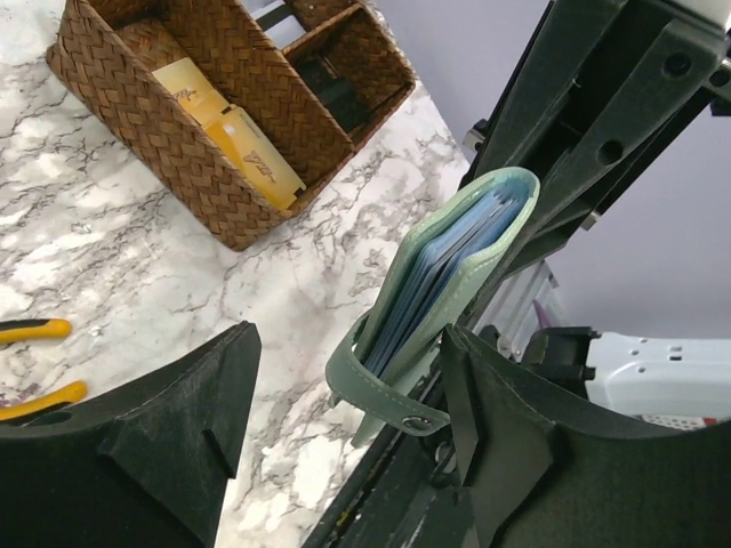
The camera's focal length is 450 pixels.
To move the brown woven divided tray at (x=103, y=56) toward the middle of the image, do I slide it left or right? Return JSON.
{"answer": "right"}
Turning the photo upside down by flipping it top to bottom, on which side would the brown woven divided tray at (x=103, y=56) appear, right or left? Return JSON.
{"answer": "left"}
